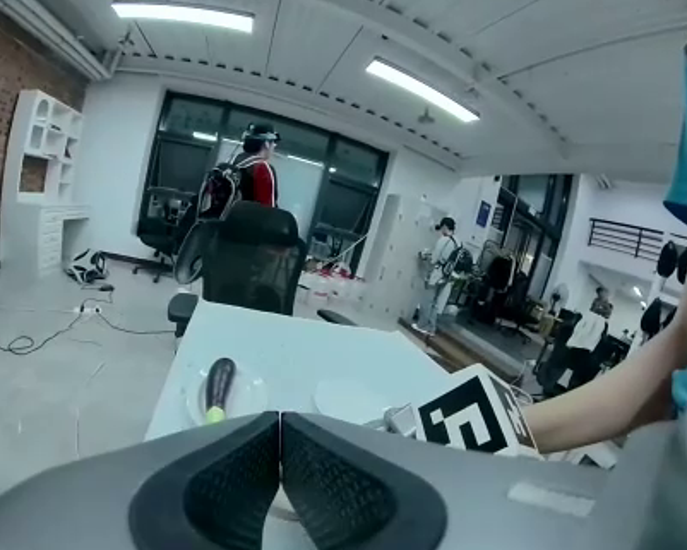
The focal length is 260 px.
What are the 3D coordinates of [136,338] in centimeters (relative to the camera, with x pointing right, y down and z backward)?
(-146.5, 45.8, -143.1)

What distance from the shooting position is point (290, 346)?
592mm

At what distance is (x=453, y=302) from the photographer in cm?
470.9

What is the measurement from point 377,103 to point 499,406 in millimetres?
3851

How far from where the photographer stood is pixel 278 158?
3565 millimetres

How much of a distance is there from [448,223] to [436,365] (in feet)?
11.64

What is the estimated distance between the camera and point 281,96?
301.1 cm

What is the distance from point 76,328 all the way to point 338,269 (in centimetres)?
347.6

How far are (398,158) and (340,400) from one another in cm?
411.4

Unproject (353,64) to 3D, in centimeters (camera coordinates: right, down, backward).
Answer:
(22.0, -223.2, -239.1)

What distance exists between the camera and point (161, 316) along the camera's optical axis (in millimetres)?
1866

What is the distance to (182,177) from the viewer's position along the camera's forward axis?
307.8 centimetres

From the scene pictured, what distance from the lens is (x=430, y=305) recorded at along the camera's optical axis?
404.0cm

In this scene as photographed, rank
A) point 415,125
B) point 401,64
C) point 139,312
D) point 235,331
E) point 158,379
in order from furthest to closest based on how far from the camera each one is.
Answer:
point 415,125
point 401,64
point 139,312
point 158,379
point 235,331

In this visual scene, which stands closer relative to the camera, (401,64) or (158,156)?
(401,64)

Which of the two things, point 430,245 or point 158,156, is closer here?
point 158,156

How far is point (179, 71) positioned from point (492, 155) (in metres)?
4.50

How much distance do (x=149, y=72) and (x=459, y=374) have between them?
420.3 centimetres

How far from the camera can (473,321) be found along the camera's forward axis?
452.6 cm

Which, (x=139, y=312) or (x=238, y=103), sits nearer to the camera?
(x=139, y=312)

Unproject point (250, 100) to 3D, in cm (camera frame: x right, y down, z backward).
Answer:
(-114.9, -244.7, -304.1)

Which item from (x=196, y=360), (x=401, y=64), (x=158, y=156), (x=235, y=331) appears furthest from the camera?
(x=158, y=156)

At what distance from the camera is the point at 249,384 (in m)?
0.39
